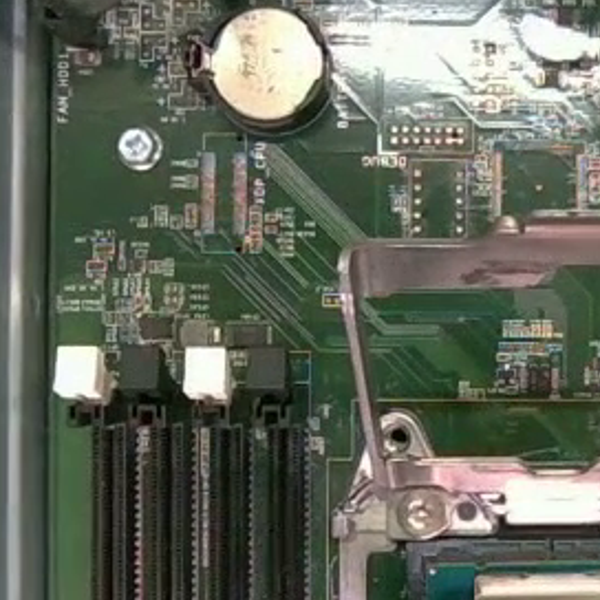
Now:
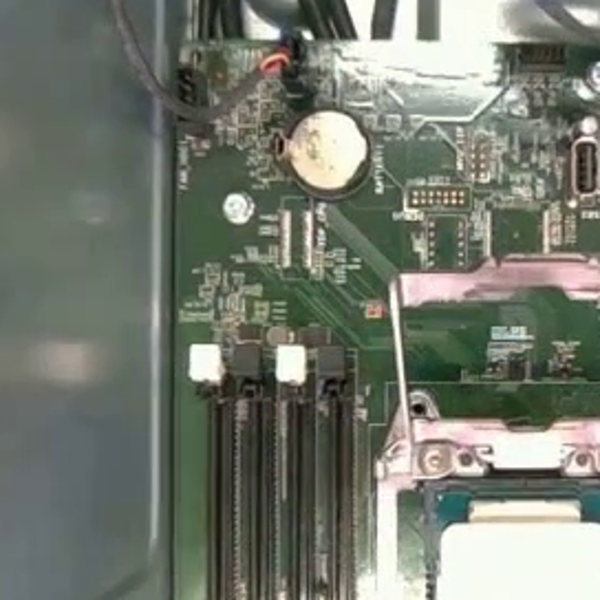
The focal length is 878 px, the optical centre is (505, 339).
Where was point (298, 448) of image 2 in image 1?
[225, 495]
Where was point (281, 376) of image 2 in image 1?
[191, 390]
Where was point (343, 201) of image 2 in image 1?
[290, 140]
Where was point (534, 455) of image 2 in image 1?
[565, 505]
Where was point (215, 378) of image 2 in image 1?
[94, 394]
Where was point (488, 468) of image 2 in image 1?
[499, 523]
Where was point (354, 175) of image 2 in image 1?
[304, 100]
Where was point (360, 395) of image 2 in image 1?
[315, 419]
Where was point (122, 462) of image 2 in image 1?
out of view
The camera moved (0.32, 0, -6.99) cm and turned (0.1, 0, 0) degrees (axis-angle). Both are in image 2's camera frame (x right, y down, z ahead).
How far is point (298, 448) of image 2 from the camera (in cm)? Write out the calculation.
Same point in image 1: (225, 495)
Lens distortion: small
Without the rotation = (225, 495) rotated by (-0.1, 0, 0) degrees = (225, 497)
Parallax in x = 225 - 298 = -73 px
Pixels from centre = 225 - 505 = -280 px
Depth = (focal length * move right - pixels from centre * move ahead) / parallax = (878 * 0.32 - (-280) * (-6.99)) / (-73) = (280.96 - 1957.2) / (-73) = -1676.24 / (-73) = 23.0 cm
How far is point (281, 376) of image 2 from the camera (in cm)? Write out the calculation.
Same point in image 1: (191, 390)
Lens distortion: small
Without the rotation = (191, 390) rotated by (-0.1, 0, 0) degrees = (191, 392)
Parallax in x = 191 - 281 = -90 px
Pixels from centre = 191 - 505 = -314 px
Depth = (focal length * move right - pixels from centre * move ahead) / parallax = (878 * 0.32 - (-314) * (-6.99)) / (-90) = (280.96 - 2194.86) / (-90) = -1913.9 / (-90) = 21.3 cm
